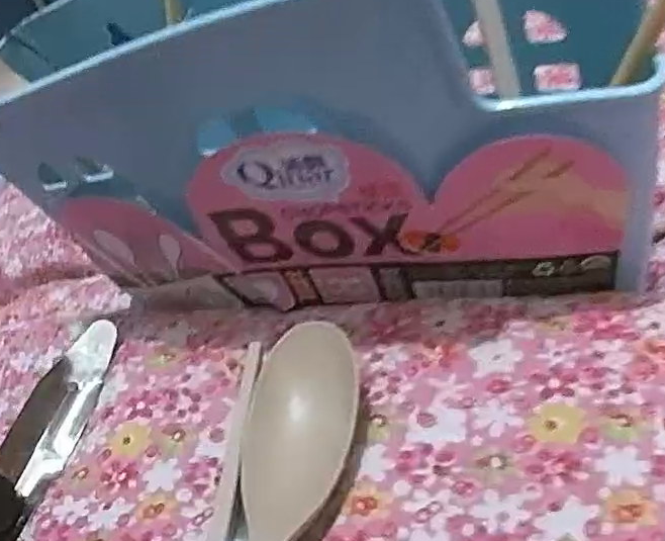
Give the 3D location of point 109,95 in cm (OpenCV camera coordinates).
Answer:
(-5.1, -4.5, 14.0)

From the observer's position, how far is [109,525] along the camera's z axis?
152 mm

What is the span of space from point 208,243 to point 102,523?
8.6 cm

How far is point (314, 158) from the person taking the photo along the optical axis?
146mm

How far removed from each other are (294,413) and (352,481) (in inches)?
0.86

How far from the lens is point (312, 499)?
131mm

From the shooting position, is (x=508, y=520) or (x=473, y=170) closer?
(x=508, y=520)

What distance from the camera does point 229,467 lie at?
14.6cm

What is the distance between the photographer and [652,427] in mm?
130

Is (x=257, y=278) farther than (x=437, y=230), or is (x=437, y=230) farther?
(x=257, y=278)

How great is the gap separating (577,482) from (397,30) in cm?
10.2

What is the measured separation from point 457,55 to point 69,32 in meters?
0.14

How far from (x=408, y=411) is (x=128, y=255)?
10.2 centimetres

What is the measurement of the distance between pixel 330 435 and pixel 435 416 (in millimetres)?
28

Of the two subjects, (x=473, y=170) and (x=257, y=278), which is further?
(x=257, y=278)

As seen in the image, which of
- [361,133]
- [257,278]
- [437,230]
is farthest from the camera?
[257,278]

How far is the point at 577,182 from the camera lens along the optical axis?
142 millimetres

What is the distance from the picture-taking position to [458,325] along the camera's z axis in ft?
0.57

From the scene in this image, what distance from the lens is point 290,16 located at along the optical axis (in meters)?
0.12

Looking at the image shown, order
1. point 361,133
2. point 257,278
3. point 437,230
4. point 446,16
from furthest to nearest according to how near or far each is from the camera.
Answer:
point 257,278, point 437,230, point 361,133, point 446,16

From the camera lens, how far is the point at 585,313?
16.2 cm

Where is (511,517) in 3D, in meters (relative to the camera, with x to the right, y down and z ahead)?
(0.040, 0.051, 0.124)

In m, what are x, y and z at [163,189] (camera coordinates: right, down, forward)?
(-0.045, -0.024, 0.166)
